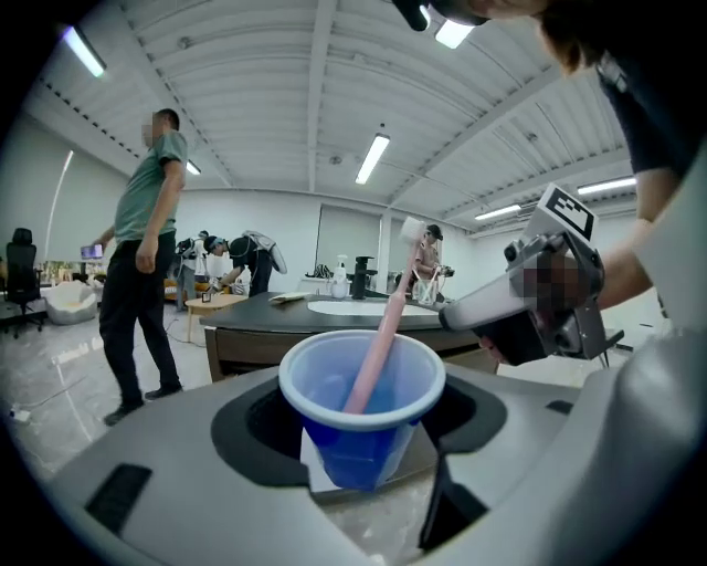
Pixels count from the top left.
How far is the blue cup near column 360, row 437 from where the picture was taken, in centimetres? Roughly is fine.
~6 cm
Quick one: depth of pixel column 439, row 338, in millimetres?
~336 mm
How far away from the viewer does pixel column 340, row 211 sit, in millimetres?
~4000 mm
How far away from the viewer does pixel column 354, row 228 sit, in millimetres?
~4117 mm
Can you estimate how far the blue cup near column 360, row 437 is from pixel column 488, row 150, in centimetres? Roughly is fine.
~334 cm
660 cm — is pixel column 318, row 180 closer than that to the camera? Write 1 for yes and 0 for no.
1
